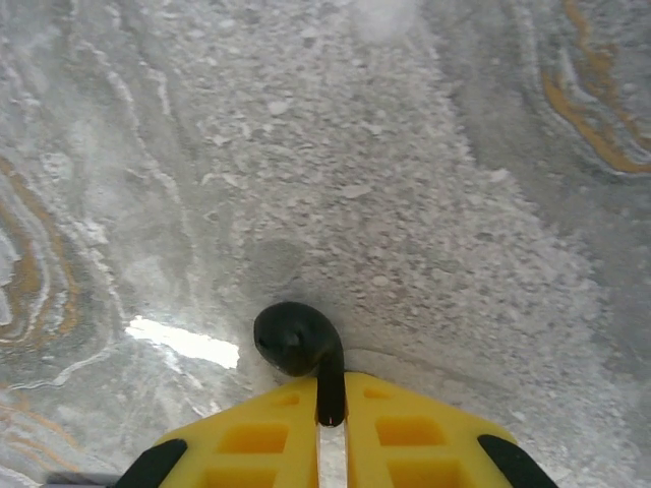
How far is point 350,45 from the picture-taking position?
7.6 cm

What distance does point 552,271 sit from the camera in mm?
86

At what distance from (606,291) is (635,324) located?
0.011m

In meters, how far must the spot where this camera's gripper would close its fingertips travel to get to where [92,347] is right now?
0.058

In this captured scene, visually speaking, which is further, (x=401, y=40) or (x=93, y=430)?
(x=93, y=430)

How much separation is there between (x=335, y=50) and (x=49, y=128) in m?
0.061

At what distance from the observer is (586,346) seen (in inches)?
3.55

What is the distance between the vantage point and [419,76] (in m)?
0.077

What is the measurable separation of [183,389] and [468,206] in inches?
3.10

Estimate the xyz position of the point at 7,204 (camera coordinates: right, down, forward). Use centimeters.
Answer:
(-7.0, -0.9, 8.6)

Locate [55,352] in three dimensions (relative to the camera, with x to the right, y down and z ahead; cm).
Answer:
(-6.5, 2.6, 9.4)

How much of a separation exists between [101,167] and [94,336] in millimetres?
40

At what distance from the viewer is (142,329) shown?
3.63 inches

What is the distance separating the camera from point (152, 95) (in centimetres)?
8.0

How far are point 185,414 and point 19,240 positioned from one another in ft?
0.182

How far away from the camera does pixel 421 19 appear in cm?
7.5

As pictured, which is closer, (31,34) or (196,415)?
(31,34)

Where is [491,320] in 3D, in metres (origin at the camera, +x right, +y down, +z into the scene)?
(0.037, 0.017, 0.089)

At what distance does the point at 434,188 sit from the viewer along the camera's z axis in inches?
3.25

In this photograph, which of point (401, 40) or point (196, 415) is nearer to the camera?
point (401, 40)

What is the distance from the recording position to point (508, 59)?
7.6 centimetres

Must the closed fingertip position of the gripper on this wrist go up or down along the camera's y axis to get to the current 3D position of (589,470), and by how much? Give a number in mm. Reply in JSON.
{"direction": "down", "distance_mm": 21}

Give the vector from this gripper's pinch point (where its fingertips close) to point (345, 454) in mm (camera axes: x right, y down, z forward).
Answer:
(4, 17, 5)

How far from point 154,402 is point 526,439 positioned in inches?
3.62

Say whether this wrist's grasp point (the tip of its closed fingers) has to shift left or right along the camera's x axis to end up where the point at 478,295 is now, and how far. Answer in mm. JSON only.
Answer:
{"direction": "right", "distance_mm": 33}
